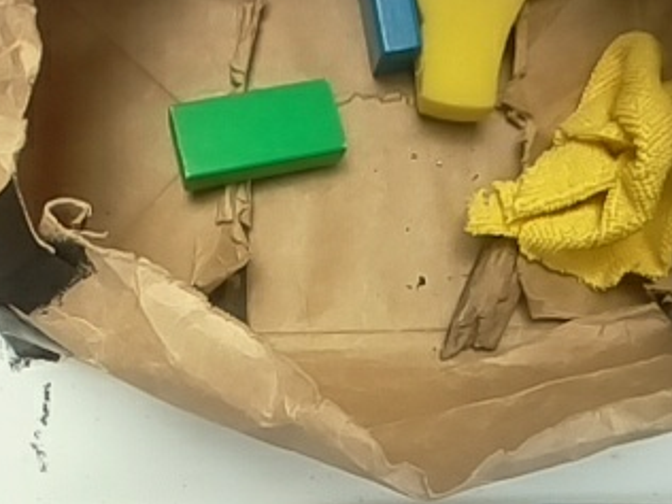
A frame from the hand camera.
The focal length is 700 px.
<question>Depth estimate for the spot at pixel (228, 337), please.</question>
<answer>15.2 cm.</answer>
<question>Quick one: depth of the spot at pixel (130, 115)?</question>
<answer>27.9 cm.</answer>
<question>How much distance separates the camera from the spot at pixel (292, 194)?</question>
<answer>28.3 cm.</answer>
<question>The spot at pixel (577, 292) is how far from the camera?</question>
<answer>27.3 cm.</answer>
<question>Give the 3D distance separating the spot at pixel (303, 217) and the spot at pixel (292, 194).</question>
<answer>1.0 cm.</answer>
